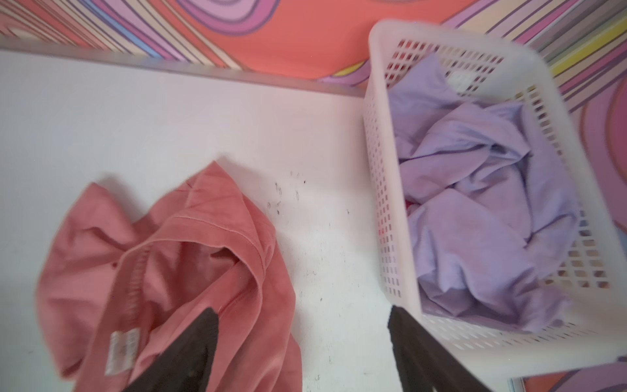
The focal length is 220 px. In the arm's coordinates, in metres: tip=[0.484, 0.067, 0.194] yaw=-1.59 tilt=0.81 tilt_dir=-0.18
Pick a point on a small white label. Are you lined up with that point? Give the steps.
Small white label: pixel (122, 342)
Where the gripper would land if lowered straight down: (278, 296)
Gap right in the picture: about -0.118 m
Gap up in the picture: about -0.027 m
Picture right, in the arm's axes = (cos(yaw), sin(yaw)) = (cos(-1.59), sin(-1.59)) = (-0.019, -1.000)
Picture up, in the arm's axes = (-sin(yaw), cos(yaw)) = (1.000, -0.019)
Move = gap right * picture right + gap up * picture up = -0.118 * (-0.019, -1.000) + (-0.027) * (1.000, -0.019) = (-0.025, 0.119) m
Goal = tip + move = (0.484, 0.067) + (-0.025, 0.119) = (0.459, 0.186) m
Length of the move = sqrt((-0.025)^2 + 0.119^2) = 0.122 m
Lined up (within 0.02 m)? 0.122 >= 0.02, so no
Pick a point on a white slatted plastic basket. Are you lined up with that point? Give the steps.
White slatted plastic basket: pixel (493, 70)
Where the gripper would land if lowered straight down: (278, 296)
Gap right in the picture: about 0.305 m
Gap up in the picture: about 0.281 m
Picture right, in the arm's axes = (cos(yaw), sin(yaw)) = (cos(-1.59), sin(-1.59)) = (-0.019, -1.000)
Picture up, in the arm's axes = (-sin(yaw), cos(yaw)) = (1.000, -0.019)
Move = gap right * picture right + gap up * picture up = 0.305 * (-0.019, -1.000) + 0.281 * (1.000, -0.019) = (0.275, -0.310) m
Goal = tip + move = (0.484, 0.067) + (0.275, -0.310) = (0.759, -0.243) m
Length of the move = sqrt(0.275^2 + (-0.310)^2) = 0.414 m
Lined up (within 0.02 m)? 0.414 >= 0.02, so no
